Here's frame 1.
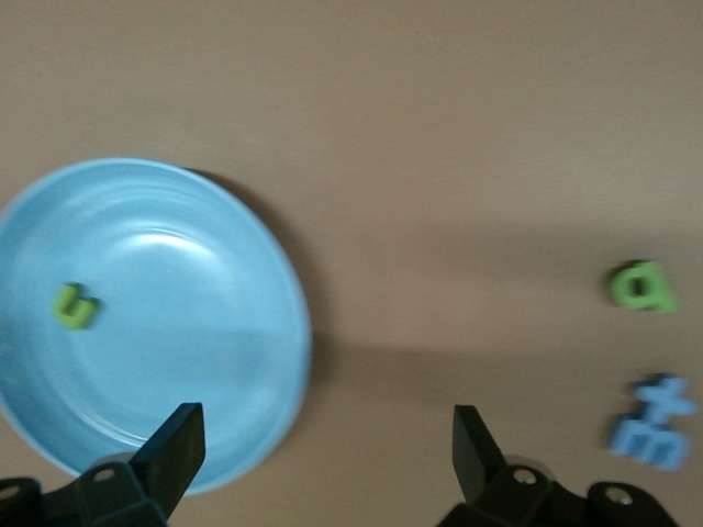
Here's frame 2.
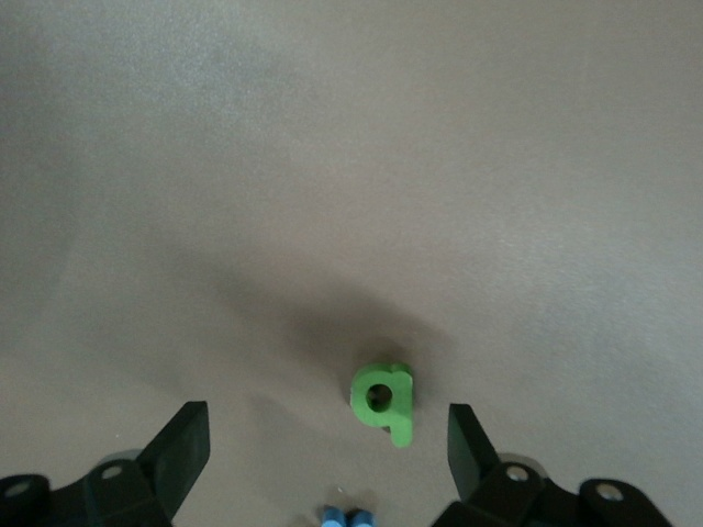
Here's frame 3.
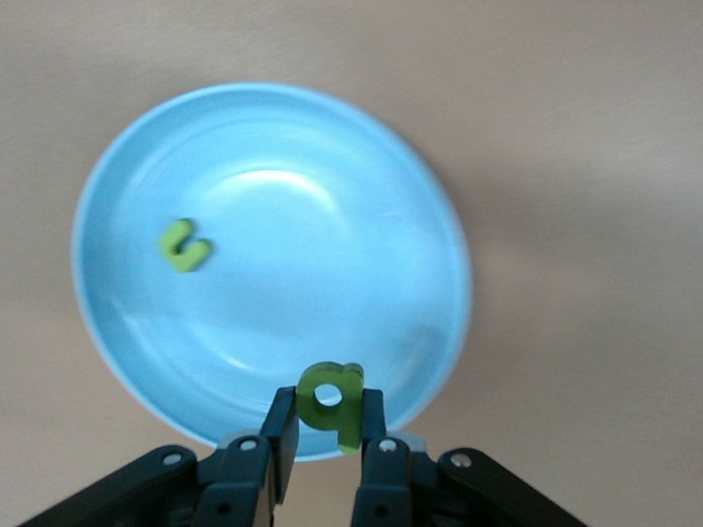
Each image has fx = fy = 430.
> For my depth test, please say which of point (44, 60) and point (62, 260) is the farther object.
point (62, 260)
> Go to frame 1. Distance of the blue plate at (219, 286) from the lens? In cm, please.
about 25 cm
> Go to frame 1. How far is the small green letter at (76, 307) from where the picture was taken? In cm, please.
about 26 cm
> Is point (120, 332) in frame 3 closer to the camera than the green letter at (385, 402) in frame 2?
no
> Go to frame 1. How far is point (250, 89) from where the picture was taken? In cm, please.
about 24 cm
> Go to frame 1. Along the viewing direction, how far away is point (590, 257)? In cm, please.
about 24 cm
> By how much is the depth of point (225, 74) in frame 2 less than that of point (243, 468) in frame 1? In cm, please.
9 cm
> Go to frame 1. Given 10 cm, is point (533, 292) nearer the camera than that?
no
